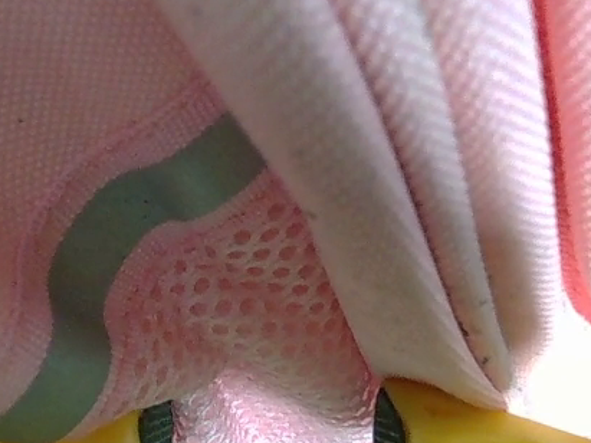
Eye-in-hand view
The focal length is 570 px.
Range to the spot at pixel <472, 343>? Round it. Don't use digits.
Nine centimetres.
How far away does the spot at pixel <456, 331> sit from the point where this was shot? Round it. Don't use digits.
Eight centimetres.
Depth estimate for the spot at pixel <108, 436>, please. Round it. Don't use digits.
Seven centimetres.
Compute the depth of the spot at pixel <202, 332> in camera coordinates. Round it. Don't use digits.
Eight centimetres.
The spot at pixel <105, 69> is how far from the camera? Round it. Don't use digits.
Six centimetres.
